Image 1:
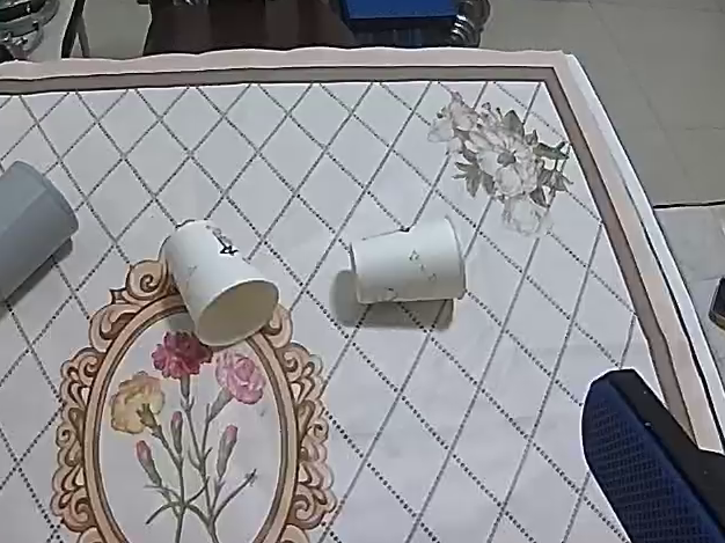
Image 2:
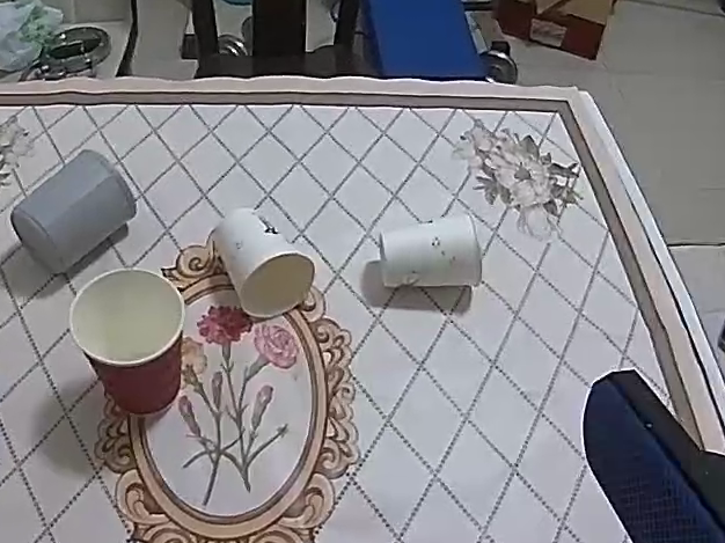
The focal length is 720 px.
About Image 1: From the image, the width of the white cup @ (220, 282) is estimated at 0.06 m.
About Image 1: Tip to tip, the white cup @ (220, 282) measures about 0.11 m.
